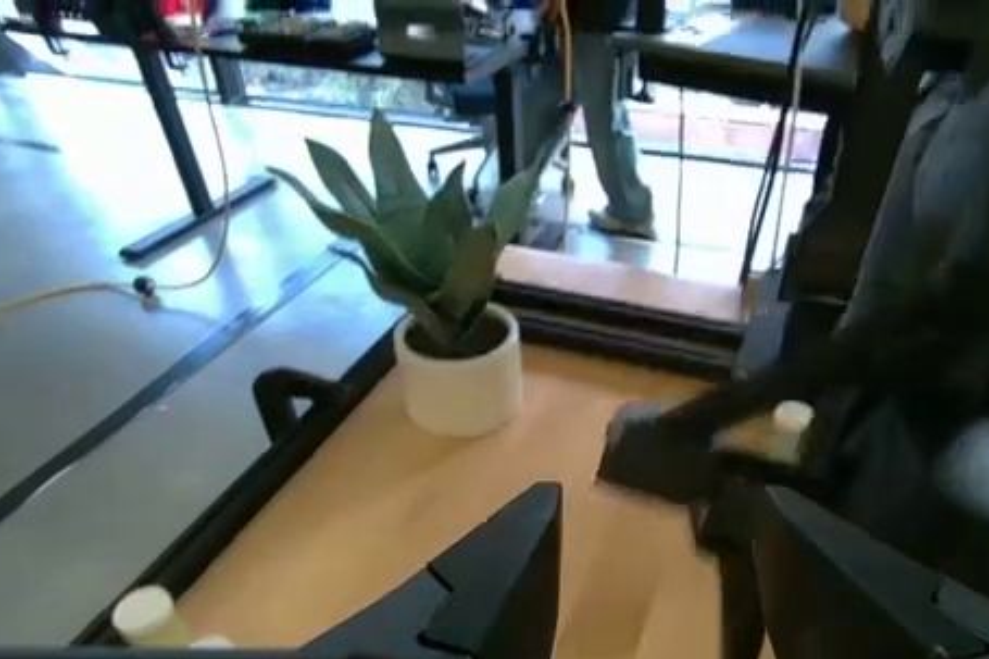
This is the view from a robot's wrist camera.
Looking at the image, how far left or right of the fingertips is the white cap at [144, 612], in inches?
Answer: 10.1 to the left
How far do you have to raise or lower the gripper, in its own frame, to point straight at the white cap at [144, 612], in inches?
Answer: 7.1 down
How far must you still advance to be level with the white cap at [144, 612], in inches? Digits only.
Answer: 8.5
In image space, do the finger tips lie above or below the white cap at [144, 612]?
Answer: above
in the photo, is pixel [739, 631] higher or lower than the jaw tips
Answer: lower
